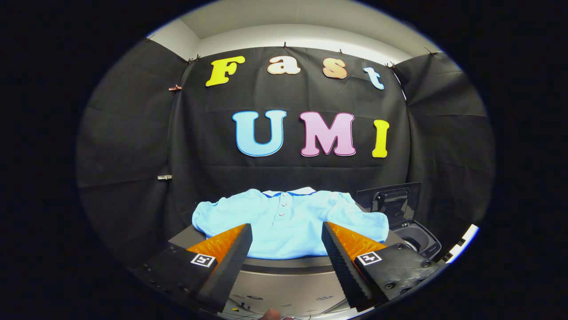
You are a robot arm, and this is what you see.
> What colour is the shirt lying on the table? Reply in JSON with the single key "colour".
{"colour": "light blue"}
> Hey, which is nearer the camera, the grey worktop @ 284,266 or the point at 245,82?
grey worktop @ 284,266
> Report the depth value at the short buttoned placket @ 283,205. Answer in inches. A rough figure will do. Digits only.
13
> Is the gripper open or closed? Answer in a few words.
It is open.
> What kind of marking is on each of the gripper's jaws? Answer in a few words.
A black-and-white square marker
